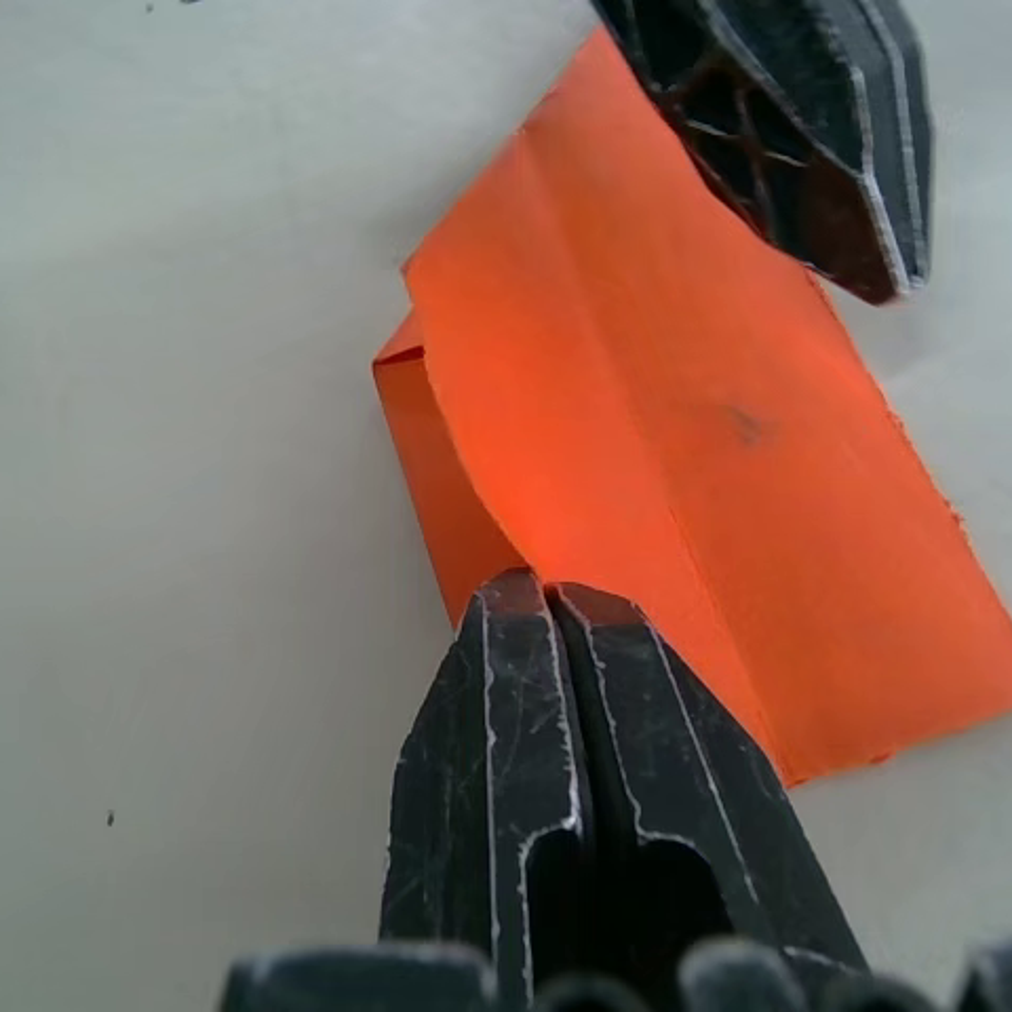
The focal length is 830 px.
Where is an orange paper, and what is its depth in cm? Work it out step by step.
Pixel: (633, 405)
Edge pixels: (476, 182), (824, 773)
Size in pixels = sqrt((824 - 476)^2 + (773 - 182)^2) = 686 px
Actual size: about 11.1 cm
Distance = focal length * actual size / size in pixels = 830 * 11.1 / 686 = 13.4 cm
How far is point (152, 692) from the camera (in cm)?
11.5
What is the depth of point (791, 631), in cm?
11.1
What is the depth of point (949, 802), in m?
0.103
